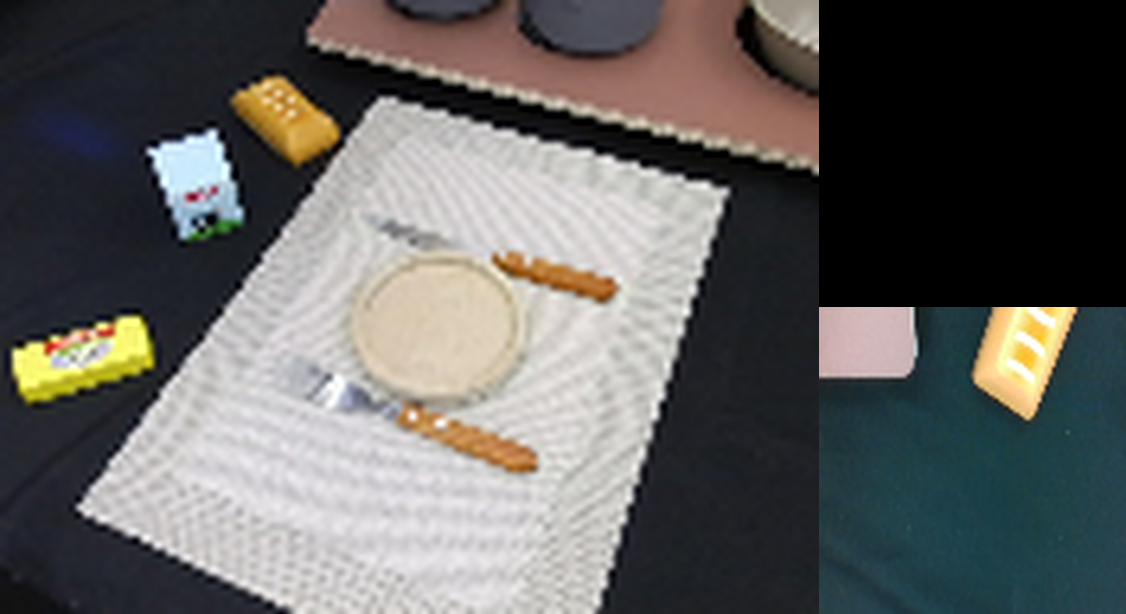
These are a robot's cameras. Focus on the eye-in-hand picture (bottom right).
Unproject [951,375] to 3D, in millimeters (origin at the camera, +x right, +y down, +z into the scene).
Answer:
(-15, -45, 305)

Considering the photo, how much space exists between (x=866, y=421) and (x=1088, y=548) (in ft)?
0.616

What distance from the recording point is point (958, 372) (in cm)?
30.4

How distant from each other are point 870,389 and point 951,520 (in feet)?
0.315

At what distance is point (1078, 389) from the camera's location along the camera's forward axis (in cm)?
30.8

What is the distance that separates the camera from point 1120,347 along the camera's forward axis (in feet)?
0.981

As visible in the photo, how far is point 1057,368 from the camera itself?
11.99 inches

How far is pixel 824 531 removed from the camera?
1.112 feet

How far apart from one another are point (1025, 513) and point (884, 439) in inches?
4.57

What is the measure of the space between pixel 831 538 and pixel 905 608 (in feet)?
0.243

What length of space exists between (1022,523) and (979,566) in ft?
0.144

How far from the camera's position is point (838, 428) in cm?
31.4

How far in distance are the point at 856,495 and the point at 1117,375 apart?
0.668 feet

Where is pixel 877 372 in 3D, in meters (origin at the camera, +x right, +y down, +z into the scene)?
(-0.060, -0.042, 0.275)

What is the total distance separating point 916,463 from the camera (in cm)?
32.3

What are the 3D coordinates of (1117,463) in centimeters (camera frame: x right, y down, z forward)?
(10.9, 0.2, 32.3)

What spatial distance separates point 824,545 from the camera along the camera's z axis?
342 millimetres

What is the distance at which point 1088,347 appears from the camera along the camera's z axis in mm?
300
